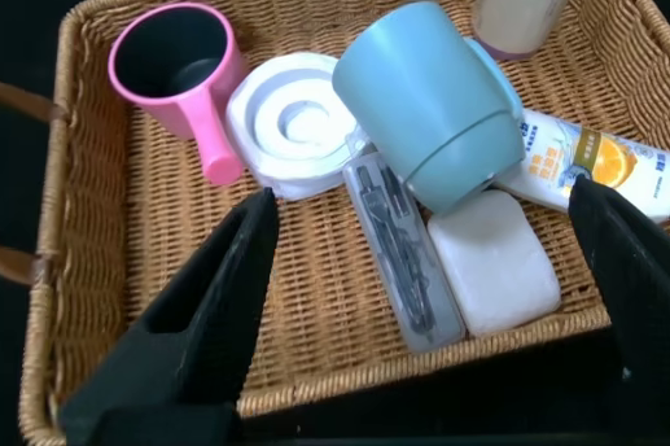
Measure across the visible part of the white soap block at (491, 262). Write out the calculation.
Actual size ≈ 5.8 cm
Endpoints: (449, 279), (539, 243)
Size in the image = √((539 − 449)² + (279 − 243)²) = 97 px
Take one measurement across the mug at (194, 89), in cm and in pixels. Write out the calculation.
Actual size ≈ 7.7 cm
Endpoints: (162, 123), (236, 46)
Size in the image = √((236 − 162)² + (123 − 46)²) = 107 px
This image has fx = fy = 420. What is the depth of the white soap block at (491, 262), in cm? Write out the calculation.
Distance = focal length × actual size ÷ size in the image = 420 × 5.8 ÷ 97 = 25.1 cm
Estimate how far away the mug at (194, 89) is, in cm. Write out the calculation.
Distance = focal length × actual size ÷ size in the image = 420 × 7.7 ÷ 107 = 30.2 cm
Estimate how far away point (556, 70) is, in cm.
33.3
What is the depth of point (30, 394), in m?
0.199
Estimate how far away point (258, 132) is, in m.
0.284
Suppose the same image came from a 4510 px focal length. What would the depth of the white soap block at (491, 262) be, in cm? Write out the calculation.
Distance = focal length × actual size ÷ size in the image = 4510 × 5.8 ÷ 97 = 269.7 cm
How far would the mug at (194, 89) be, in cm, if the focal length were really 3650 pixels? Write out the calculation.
Distance = focal length × actual size ÷ size in the image = 3650 × 7.7 ÷ 107 = 262.7 cm
